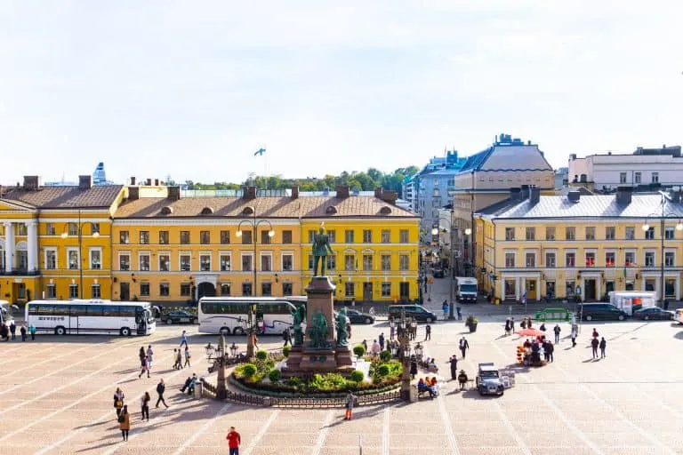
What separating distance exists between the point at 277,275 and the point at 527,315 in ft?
71.4

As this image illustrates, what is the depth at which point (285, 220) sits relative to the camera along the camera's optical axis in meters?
75.6

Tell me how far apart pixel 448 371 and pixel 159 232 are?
3788cm

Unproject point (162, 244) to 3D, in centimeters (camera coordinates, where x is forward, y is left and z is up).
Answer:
(7594, 1567, -152)

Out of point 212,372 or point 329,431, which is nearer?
point 329,431

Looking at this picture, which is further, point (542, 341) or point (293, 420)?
point (542, 341)

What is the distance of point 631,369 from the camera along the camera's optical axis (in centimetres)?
4525

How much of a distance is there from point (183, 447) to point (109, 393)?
429 inches

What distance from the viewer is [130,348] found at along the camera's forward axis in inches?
2133

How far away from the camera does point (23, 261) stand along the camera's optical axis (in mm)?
76312

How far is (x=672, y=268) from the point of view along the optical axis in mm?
75875

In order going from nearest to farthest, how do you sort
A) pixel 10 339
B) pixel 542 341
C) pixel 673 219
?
pixel 542 341 → pixel 10 339 → pixel 673 219

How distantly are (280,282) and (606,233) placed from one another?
28.8 metres

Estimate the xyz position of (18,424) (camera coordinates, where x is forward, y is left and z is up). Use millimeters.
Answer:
(34469, 12835, -7821)

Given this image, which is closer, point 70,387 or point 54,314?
point 70,387

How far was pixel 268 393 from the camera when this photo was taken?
39406mm

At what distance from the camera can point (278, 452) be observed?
30.1m

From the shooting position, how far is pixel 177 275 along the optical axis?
75812mm

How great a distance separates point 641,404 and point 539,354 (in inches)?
385

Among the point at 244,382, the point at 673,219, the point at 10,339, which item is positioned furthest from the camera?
the point at 673,219

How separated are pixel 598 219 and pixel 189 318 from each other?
3595cm

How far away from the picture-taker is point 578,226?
75.7 m

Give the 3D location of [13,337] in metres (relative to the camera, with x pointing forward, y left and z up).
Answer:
(59.16, 22.33, -7.48)
